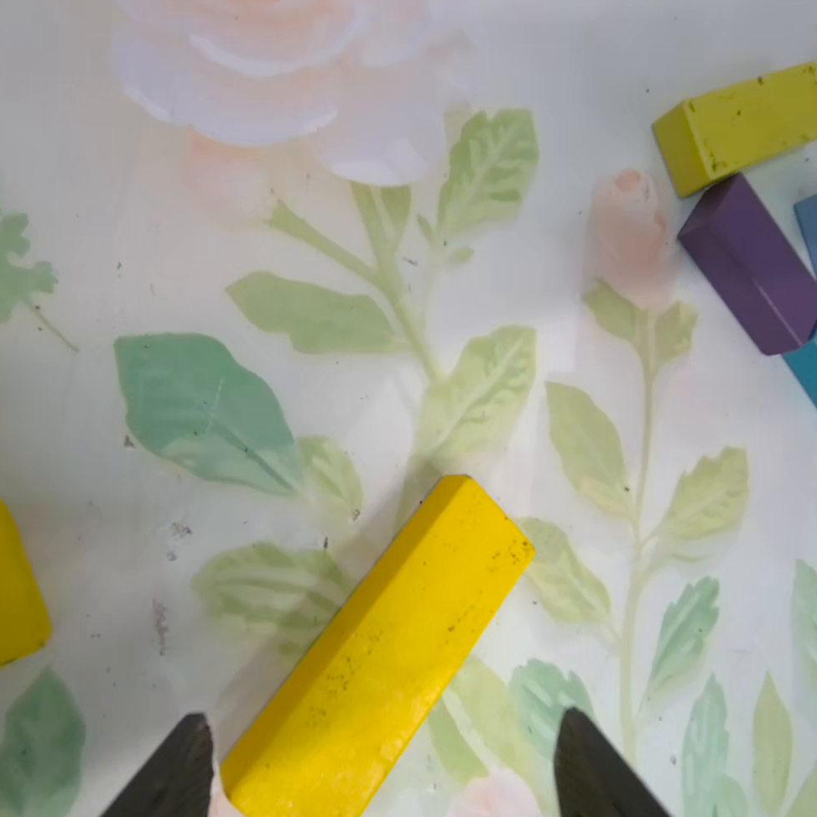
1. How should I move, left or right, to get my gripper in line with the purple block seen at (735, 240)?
right
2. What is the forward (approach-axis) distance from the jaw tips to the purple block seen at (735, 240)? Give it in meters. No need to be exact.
0.15 m
